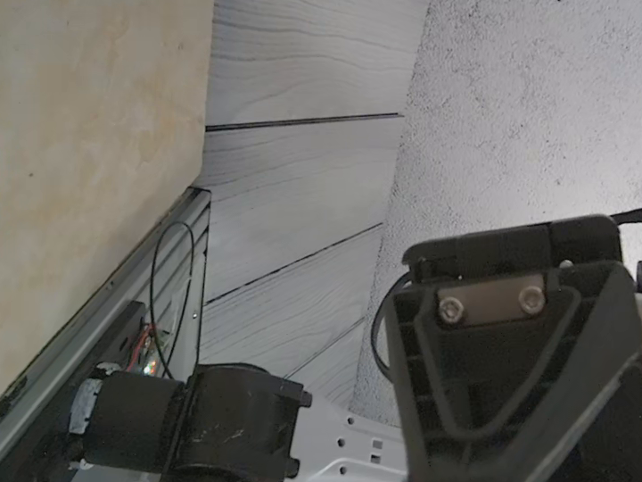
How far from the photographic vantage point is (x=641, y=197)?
0.692 metres

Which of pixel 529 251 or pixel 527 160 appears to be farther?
pixel 527 160

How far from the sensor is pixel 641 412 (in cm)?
13.6

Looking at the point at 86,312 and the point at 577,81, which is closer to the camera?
the point at 86,312

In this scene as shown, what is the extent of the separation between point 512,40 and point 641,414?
602 mm

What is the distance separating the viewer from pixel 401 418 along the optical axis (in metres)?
0.121

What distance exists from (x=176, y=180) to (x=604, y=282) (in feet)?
1.793

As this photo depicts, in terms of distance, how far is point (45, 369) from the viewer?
0.421m

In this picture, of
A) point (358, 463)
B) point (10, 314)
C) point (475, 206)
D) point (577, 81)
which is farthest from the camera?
point (475, 206)

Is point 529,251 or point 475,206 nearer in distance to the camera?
point 529,251

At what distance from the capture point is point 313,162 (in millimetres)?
729

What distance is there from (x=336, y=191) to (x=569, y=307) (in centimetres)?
62.2

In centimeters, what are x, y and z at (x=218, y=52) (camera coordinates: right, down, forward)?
(-10.2, -18.8, 66.5)

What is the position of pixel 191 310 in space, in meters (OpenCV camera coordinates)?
(-0.141, 0.075, 0.732)

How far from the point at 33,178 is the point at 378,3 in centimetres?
42.5

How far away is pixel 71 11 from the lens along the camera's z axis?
362mm

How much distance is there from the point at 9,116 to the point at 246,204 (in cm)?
42.6

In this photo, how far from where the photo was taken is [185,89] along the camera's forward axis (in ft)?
1.988

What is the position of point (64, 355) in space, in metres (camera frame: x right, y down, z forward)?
(-0.162, 0.070, 0.434)

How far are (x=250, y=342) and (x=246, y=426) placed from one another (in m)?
0.394

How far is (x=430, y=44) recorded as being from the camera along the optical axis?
67.5 cm

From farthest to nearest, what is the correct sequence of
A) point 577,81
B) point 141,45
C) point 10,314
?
point 577,81 > point 141,45 > point 10,314

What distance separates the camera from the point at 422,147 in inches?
28.29
